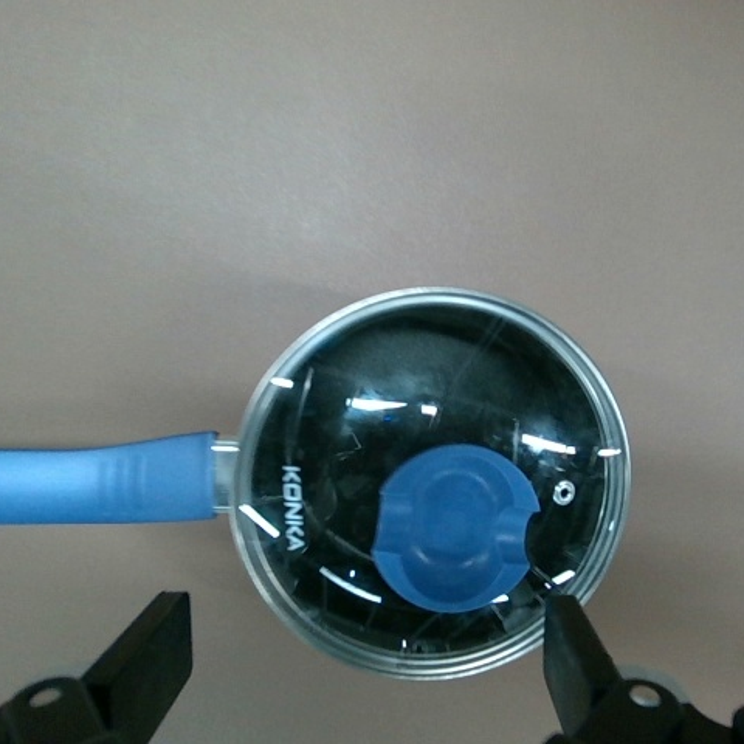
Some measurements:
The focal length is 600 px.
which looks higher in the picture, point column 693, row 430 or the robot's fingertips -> In the picture, point column 693, row 430 appears higher than the robot's fingertips.
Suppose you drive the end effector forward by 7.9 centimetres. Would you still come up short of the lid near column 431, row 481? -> no
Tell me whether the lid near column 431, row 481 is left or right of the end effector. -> Right, no doubt.
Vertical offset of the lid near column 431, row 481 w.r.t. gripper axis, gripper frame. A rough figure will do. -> Jog 2 centimetres up.
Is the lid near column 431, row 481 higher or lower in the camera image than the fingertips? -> In the camera image, the lid near column 431, row 481 appears higher than the fingertips.
